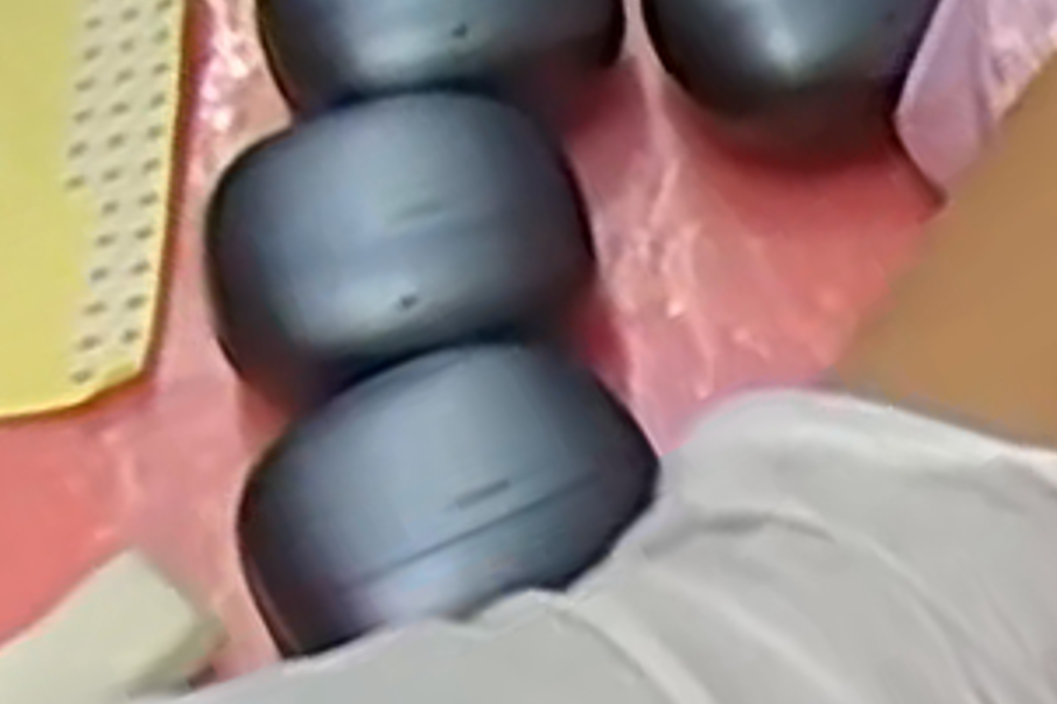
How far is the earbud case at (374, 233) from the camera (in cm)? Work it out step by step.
Endpoints: (207, 293), (575, 178)
Physical size: about 5.8 cm
Size in the image = sqrt((575 - 207)^2 + (293 - 178)^2) = 386 px
Focal length: about 2370 px
Depth = focal length * physical size / size in the image = 2370 * 5.8 / 386 = 35.6 cm
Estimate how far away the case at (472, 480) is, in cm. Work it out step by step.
Endpoints: (239, 556), (648, 438)
Physical size: about 5.9 cm
Size in the image = sqrt((648 - 239)^2 + (556 - 438)^2) = 426 px
Depth = focal length * physical size / size in the image = 2370 * 5.9 / 426 = 32.8 cm
